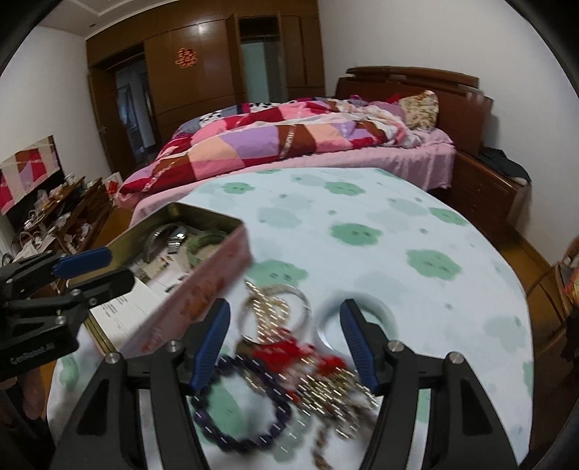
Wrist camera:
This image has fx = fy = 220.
Query: Is the point at (x=149, y=149) nearer the camera than the point at (x=242, y=97) is?
Result: No
Query: Could you figure out which of the point at (x=231, y=133) and the point at (x=288, y=69) is farther away?
Result: point at (x=288, y=69)
Query: From the camera, how far is the point at (x=443, y=183) in centimetres?
Result: 117.2
Query: Is the separation between the point at (x=249, y=210) and the camera under 17 cm?
Result: No
Query: how far the point at (x=242, y=97) from the point at (x=443, y=183)
Use centimetres.
Result: 275.0
Query: Camera-to-point at (x=150, y=224) range in centimetres?
Result: 27.6
Query: Quick check: how far is the point at (x=249, y=210) from the point at (x=231, y=133) in centimetres?
Result: 76.1
